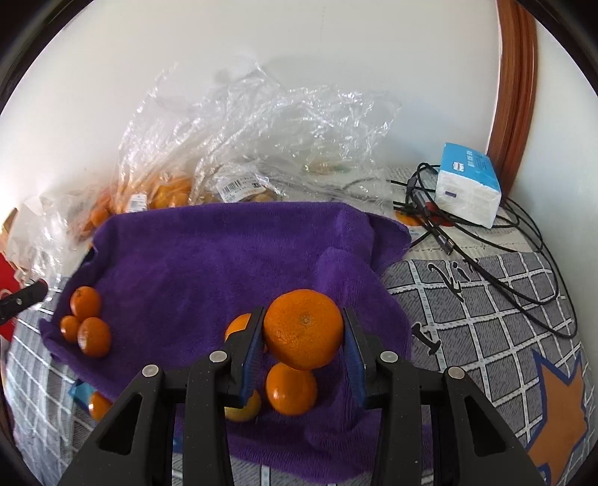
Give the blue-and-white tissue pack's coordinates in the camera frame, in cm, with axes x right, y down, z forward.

(19.6, -7.8, 21.7)

